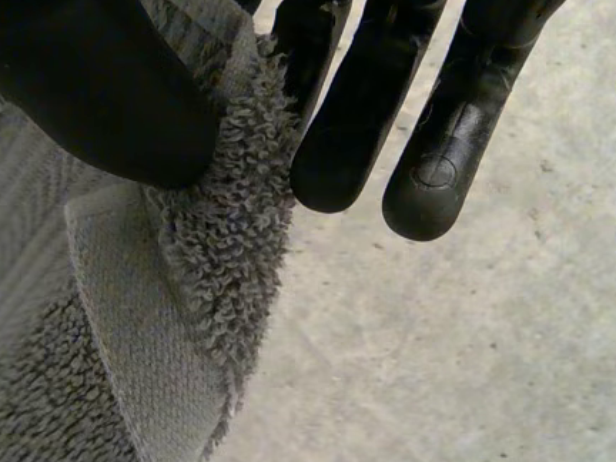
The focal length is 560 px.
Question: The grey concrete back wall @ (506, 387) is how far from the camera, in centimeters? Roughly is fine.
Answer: 70

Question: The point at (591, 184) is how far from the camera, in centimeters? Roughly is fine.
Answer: 69

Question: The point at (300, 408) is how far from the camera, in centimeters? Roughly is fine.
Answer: 71

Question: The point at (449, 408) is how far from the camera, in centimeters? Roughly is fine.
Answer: 71

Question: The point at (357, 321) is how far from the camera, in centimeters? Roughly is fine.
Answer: 71

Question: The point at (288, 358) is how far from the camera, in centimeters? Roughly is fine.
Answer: 71

